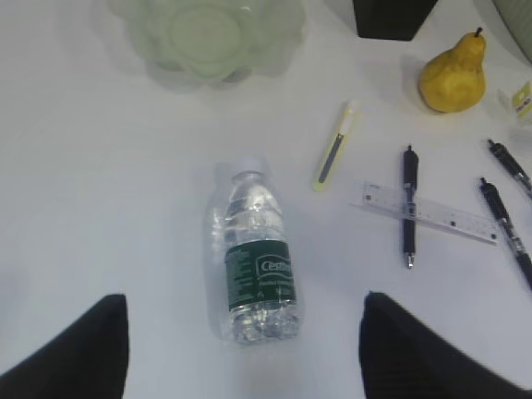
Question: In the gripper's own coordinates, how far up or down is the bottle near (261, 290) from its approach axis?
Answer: The gripper should go 0.129 meters down.

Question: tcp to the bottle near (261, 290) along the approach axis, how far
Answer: Looks like 0.235 meters.

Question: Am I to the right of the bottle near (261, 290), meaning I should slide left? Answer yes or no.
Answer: no

